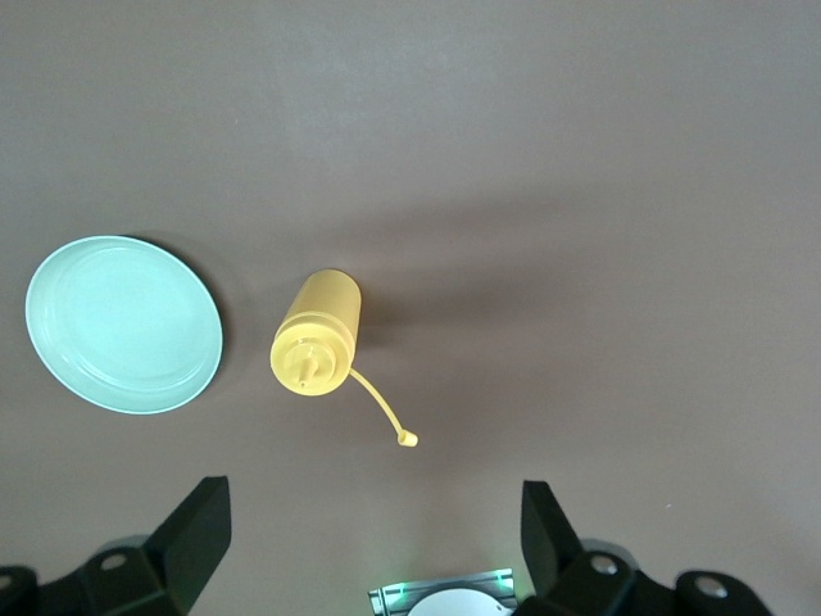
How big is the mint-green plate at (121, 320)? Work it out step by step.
True span: about 19.8 cm
Opposite edges: (53, 253), (195, 395)
Span in the image = sqrt((195 - 53)^2 + (395 - 253)^2) = 201 px
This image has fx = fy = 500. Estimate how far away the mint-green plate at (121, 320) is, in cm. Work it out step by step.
Depth = focal length * true span / span in the image = 500 * 19.8 / 201 = 49.3 cm
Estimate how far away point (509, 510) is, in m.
0.633
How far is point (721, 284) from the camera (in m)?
0.539
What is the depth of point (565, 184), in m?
0.499
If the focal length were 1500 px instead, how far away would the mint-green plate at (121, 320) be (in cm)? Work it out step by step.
Depth = focal length * true span / span in the image = 1500 * 19.8 / 201 = 147.8 cm
